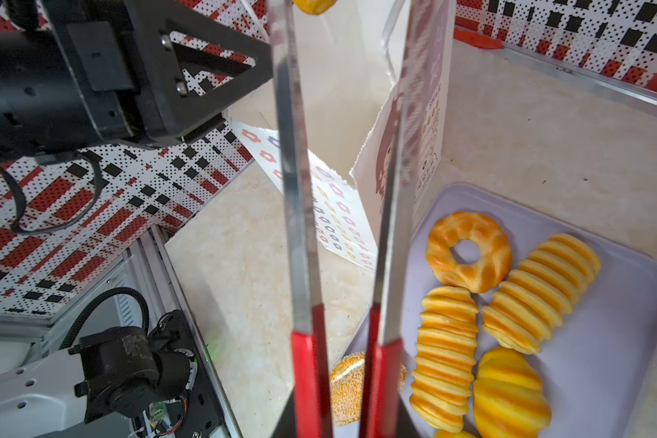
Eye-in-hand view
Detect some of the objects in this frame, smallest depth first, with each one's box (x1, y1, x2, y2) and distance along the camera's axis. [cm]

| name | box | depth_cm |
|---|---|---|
| ridged yellow bread | [482, 234, 601, 354] | 28.3 |
| ridged yellow bread | [409, 286, 478, 432] | 29.5 |
| ridged yellow bread | [426, 212, 512, 294] | 32.4 |

